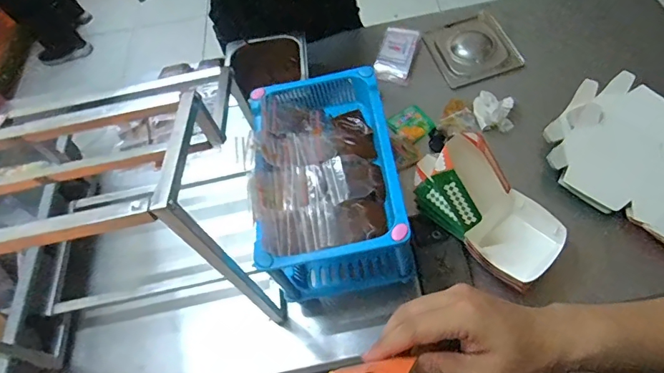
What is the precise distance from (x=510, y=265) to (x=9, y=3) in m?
2.426

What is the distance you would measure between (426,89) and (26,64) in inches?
85.41

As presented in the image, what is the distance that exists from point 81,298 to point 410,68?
0.712 m

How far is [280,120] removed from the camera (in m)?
0.729

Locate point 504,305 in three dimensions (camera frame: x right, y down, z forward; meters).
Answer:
(0.139, 0.095, 0.360)

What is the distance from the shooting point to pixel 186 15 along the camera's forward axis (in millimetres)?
2487

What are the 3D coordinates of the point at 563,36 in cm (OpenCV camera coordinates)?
(50.3, -32.5, 93.5)

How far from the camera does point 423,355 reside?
0.353m

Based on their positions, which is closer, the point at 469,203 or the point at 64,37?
the point at 469,203

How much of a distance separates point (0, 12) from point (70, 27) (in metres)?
0.274

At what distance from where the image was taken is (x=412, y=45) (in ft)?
3.081

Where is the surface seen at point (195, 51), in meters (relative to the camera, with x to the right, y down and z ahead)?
(-0.744, -0.748, 2.576)

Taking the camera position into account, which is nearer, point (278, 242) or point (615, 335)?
point (615, 335)

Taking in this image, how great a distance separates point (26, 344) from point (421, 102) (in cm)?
77.1

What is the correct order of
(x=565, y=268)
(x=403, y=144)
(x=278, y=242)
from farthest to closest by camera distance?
1. (x=403, y=144)
2. (x=565, y=268)
3. (x=278, y=242)

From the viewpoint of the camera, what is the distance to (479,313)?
13.43 inches

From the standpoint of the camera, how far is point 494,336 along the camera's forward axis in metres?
0.337

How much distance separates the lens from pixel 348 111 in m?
0.734

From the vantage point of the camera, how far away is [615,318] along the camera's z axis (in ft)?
1.214

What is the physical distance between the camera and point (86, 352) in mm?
780

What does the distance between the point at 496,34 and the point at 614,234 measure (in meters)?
0.479

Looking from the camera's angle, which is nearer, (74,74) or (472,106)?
(472,106)

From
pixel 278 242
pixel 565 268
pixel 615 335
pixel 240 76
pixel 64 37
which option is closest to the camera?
pixel 615 335
